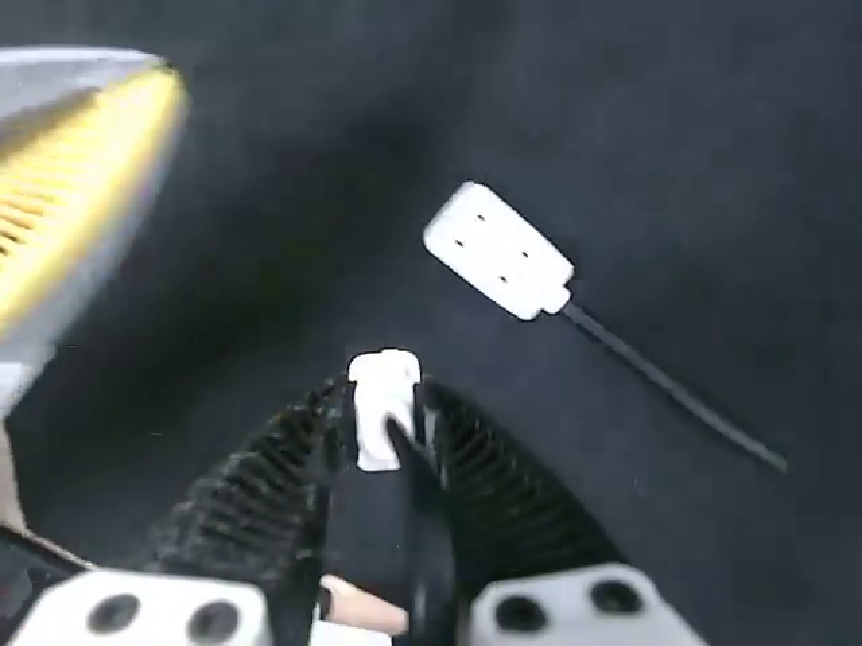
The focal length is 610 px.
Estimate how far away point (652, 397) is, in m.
0.254
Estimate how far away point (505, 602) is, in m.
0.077
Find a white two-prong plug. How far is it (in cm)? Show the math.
Position in the image: (385, 388)
Endpoints: (354, 412), (413, 408)
Apparent size = √((413 - 354)² + (412 - 408)²) = 59 px
Real size ≈ 1.2 cm
Depth = focal length × real size / apparent size = 610 × 1.2 / 59 = 12.4 cm
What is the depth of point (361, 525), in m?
0.269
